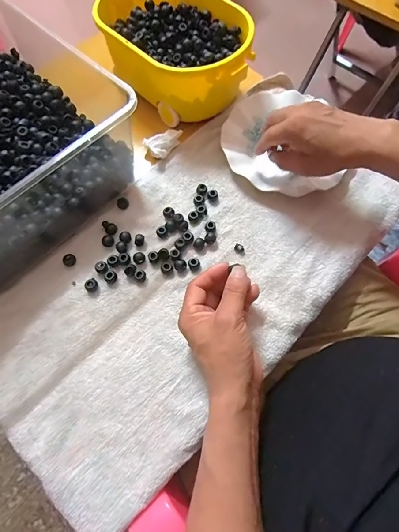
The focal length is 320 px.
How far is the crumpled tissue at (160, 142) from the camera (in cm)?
47.3
